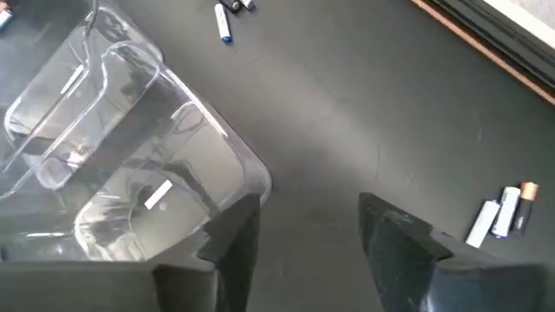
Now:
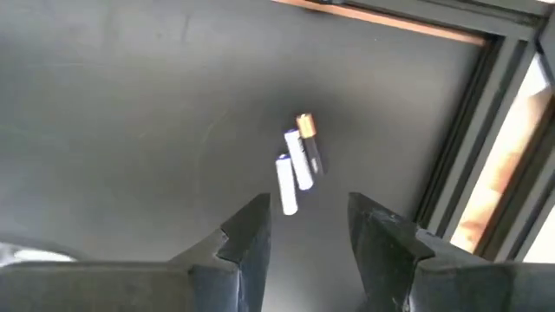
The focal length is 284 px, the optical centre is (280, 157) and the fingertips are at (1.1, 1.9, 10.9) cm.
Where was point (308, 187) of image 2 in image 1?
[500, 235]
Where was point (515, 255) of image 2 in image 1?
out of view
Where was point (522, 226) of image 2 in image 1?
out of view
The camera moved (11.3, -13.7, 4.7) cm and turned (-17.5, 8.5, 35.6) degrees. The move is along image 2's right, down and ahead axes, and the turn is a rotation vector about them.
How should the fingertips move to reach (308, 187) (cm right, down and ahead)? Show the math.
In image 1: (500, 235)
Lens distortion: small
Corrected for the turn = (500, 235) rotated by (17.5, -8.5, -35.6) degrees = (425, 28)
Shift in y = 28 - 187 = -159 px
Pixels from centre = 28 - 157 = -129 px
Depth = (focal length * move down - pixels from centre * move ahead) / shift = (284 * (-13.7) - (-129) * 4.7) / (-159) = (-3890.8 - (-606.3)) / (-159) = -3284.5 / (-159) = 20.7 cm
Right of the camera = (x - centre x) * depth / focal length = (308 - 280) * 20.7 / 284 = 2.0 cm
Down from the camera = (y - centre y) * depth / focal length = (187 - 157) * 20.7 / 284 = 2.2 cm
Offset = (right, down, depth) - fingertips = (2.0, 2.2, 20.7) - (1.1, 1.9, 10.9) = (0.9, 0.3, 9.8) cm
Between the fingers? no
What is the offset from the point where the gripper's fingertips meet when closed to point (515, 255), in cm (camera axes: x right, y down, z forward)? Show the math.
In image 1: out of view, so can't triangulate
Depth ~ 19.9 cm
Right of the camera ~ 16.7 cm
Down from the camera ~ 6.9 cm
Offset = (right, down, depth) - fingertips = (16.7, 6.9, 19.9) - (1.1, 1.9, 10.9) = (15.6, 5.0, 9.0) cm
Between the fingers? no
